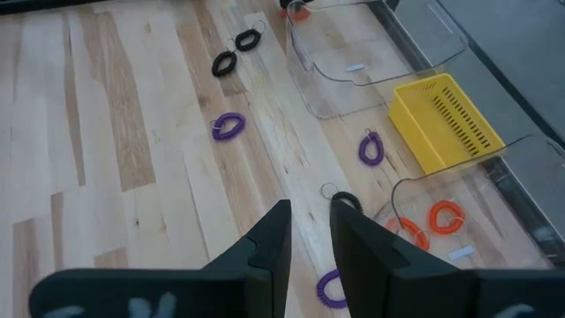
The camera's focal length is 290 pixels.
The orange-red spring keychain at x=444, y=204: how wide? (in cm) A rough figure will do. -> Roughly 5 cm
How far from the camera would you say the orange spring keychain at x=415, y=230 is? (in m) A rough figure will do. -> Roughly 0.40 m
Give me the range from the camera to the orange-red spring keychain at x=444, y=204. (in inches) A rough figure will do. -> Roughly 17 in
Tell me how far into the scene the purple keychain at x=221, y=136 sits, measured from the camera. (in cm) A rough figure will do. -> Roughly 44 cm
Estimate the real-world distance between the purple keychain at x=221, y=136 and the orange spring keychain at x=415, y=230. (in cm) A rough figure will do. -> Roughly 31 cm
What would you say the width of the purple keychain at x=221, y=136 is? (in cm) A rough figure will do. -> Roughly 5 cm
